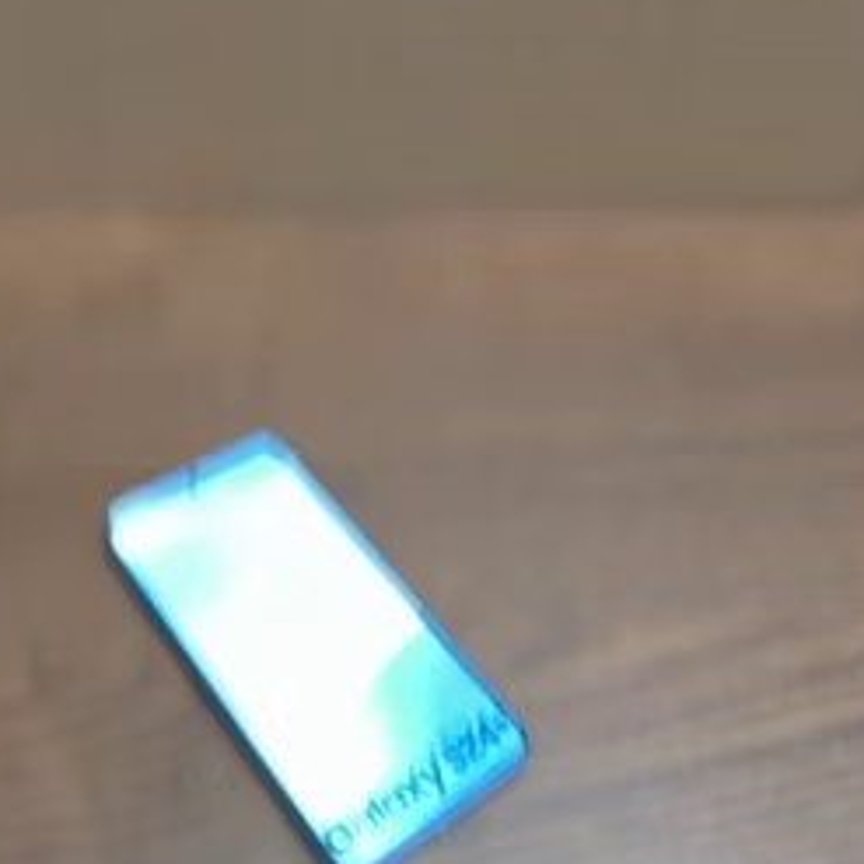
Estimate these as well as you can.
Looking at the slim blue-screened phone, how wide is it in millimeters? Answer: 75
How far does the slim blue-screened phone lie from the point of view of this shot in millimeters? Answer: 365
